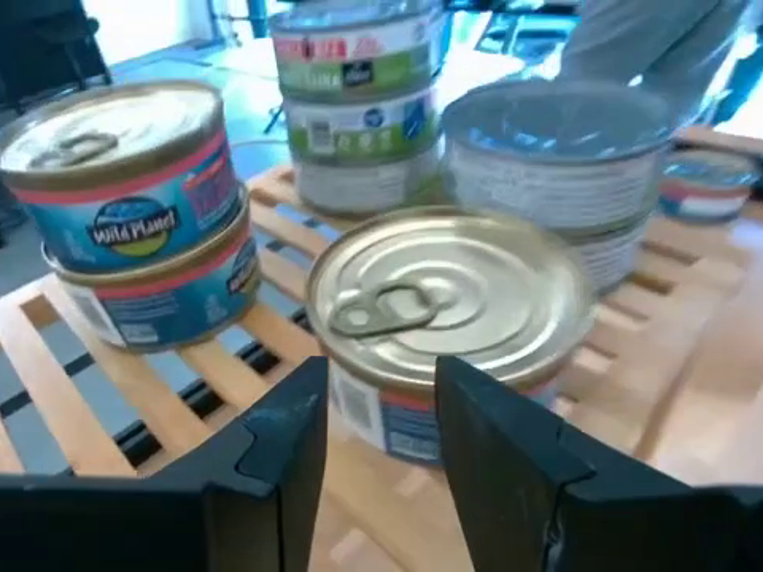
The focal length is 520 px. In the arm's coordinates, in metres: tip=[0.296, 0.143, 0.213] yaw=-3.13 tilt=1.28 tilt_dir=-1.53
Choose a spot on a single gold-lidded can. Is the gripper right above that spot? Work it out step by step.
Single gold-lidded can: pixel (445, 302)
Where the gripper would land: (390, 524)
Error right in the image ≈ 0.021 m
Error up in the image ≈ 0.043 m
Image right, in the arm's axes = (cos(yaw), sin(yaw)) = (cos(-3.13), sin(-3.13)) = (-1.000, -0.012)
Image up, in the arm's axes = (-sin(yaw), cos(yaw)) = (0.012, -1.000)
Move = error right * image right + error up * image up = 0.021 * (-1.000, -0.012) + 0.043 * (0.012, -1.000) = (-0.020, -0.043) m
Goal = tip + move = (0.296, 0.143) + (-0.020, -0.043) = (0.276, 0.100) m
Length of the move = sqrt((-0.020)^2 + (-0.043)^2) = 0.047 m
Lined up (within 0.02 m)? 0.047 >= 0.02, so no
